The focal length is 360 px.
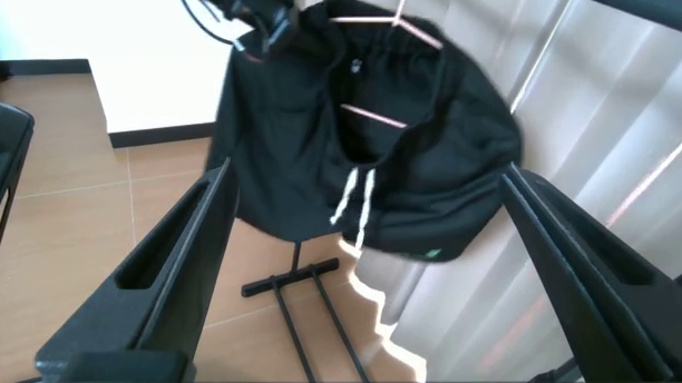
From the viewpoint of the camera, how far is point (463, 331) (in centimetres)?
101.3

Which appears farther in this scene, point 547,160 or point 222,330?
point 222,330

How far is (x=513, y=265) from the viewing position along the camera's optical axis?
800 millimetres

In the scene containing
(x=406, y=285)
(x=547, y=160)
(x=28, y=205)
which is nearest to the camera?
(x=547, y=160)

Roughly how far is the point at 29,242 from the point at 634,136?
70.59 inches

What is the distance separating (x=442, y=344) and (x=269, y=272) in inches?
26.82

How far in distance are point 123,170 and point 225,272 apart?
2.489 feet

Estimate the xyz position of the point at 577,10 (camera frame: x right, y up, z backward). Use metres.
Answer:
(0.376, 0.288, -0.559)

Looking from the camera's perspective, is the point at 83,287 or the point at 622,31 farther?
the point at 83,287

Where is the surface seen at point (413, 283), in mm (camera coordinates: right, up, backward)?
(231, -290, -1131)

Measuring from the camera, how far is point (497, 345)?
35.79 inches

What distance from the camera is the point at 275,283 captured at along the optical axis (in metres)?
1.341

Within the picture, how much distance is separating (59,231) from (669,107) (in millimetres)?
1792

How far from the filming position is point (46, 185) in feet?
4.990

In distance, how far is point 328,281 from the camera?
4.562 ft

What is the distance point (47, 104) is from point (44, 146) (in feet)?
1.294

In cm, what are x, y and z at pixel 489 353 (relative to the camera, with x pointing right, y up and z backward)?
(39.7, -43.3, -94.6)

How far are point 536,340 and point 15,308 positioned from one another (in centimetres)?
152.3

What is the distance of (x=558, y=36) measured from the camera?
591mm

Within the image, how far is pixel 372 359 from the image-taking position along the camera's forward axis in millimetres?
1197

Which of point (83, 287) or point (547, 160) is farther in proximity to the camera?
point (83, 287)

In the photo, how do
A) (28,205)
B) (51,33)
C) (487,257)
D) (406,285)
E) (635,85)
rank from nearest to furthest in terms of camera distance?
(635,85), (487,257), (406,285), (28,205), (51,33)

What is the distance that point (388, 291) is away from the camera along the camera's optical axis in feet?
4.118
